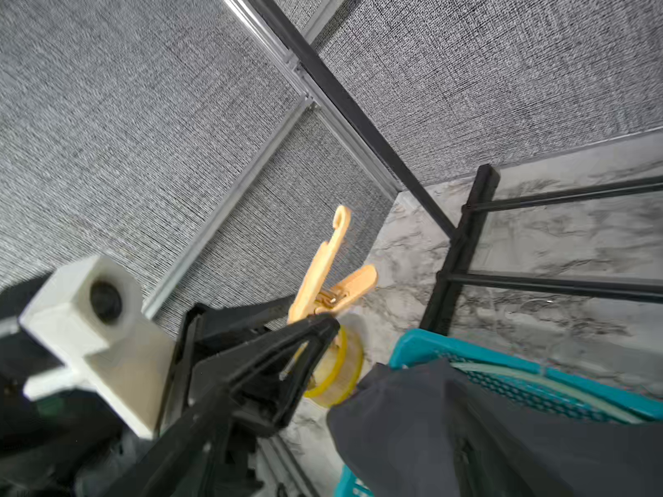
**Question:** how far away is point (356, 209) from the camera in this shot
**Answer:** 88.2 cm or so.

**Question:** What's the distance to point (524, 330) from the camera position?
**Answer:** Close to 41.0 cm.

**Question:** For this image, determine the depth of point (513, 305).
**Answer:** Close to 44.2 cm.

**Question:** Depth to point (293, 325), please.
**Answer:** Estimated at 15.2 cm.

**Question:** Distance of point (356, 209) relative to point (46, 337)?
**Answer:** That's roughly 80.9 cm.

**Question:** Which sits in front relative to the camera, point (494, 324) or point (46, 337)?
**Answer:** Going with point (46, 337).

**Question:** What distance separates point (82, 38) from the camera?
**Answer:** I'd estimate 52.9 cm.

